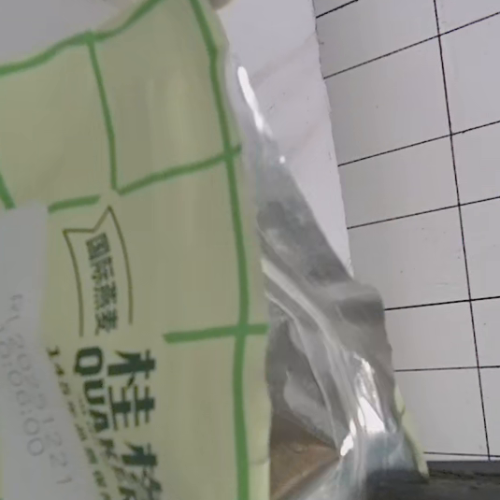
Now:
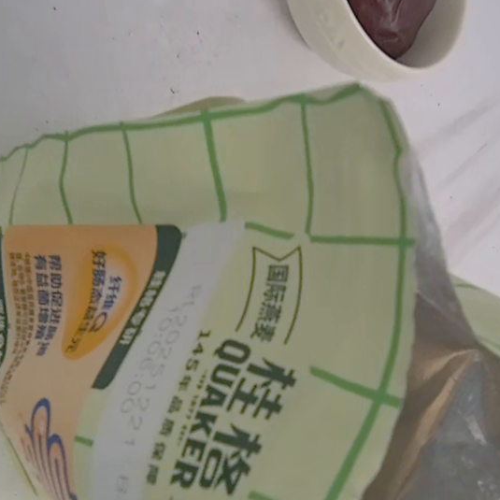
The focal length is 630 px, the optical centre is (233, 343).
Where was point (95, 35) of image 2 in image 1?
out of view
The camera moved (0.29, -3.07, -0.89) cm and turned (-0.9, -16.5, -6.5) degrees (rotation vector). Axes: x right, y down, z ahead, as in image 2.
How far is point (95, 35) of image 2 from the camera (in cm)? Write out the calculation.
Match in image 1: out of view, so can't triangulate
Estimated depth ~ 28.0 cm
